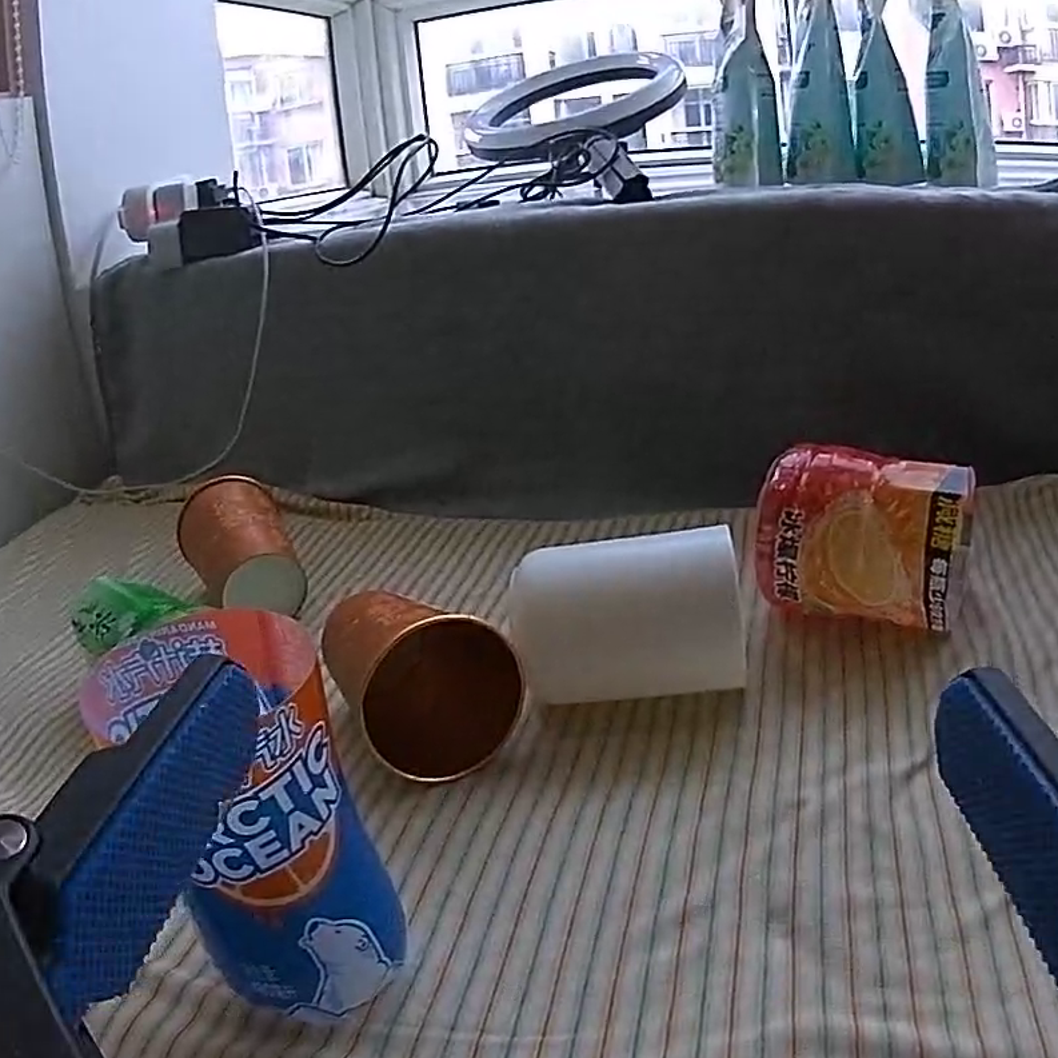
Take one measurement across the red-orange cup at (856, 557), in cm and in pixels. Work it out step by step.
Physical size ≈ 7.5 cm
Edges: (847, 617), (873, 453)
Size in the image = √((873 - 847)² + (617 - 453)²) = 166 px
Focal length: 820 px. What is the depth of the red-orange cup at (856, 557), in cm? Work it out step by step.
Depth = focal length × physical size / size in the image = 820 × 7.5 / 166 = 37.0 cm
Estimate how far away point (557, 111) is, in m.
0.902
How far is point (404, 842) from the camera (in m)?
0.272
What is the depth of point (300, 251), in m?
0.570
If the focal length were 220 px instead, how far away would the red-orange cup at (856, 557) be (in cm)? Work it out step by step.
Depth = focal length × physical size / size in the image = 220 × 7.5 / 166 = 9.9 cm
